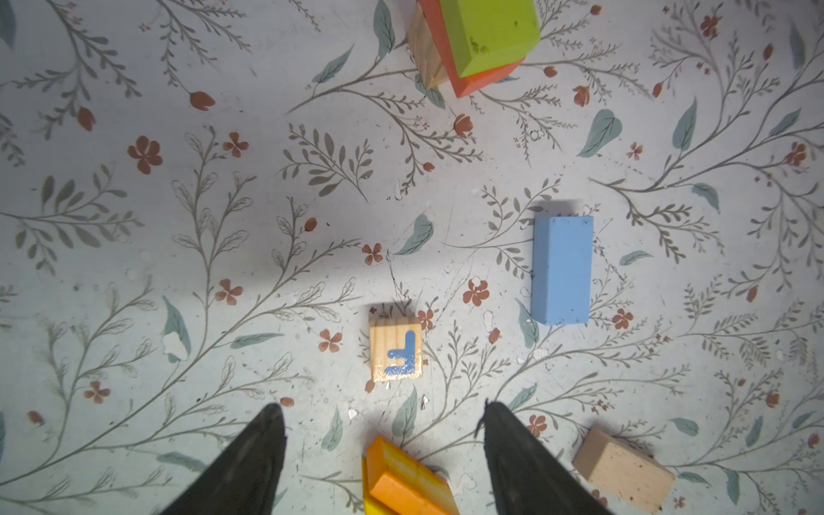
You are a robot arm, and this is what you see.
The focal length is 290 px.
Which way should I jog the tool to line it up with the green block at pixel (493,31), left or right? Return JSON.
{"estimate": "right"}
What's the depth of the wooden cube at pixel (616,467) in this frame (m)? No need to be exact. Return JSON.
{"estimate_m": 0.19}
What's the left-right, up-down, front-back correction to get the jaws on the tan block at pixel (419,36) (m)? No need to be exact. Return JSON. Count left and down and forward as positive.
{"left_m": -0.02, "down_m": -0.11, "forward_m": 0.12}
